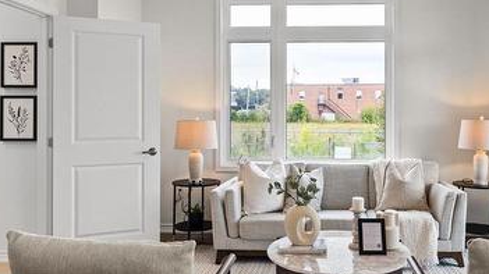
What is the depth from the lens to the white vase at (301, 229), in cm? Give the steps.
Edges: (302, 205), (302, 246)
True span across the view ≈ 25.1 cm
Span in pixels = 246 - 205 = 41 px
Focal length ≈ 460 px
Distance = focal length * true span / span in pixels = 460 * 25.1 / 41 = 281.6 cm
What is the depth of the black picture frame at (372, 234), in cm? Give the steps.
Edges: (370, 217), (370, 255)
True span across the view ≈ 21.7 cm
Span in pixels = 255 - 217 = 38 px
Distance = focal length * true span / span in pixels = 460 * 21.7 / 38 = 262.7 cm
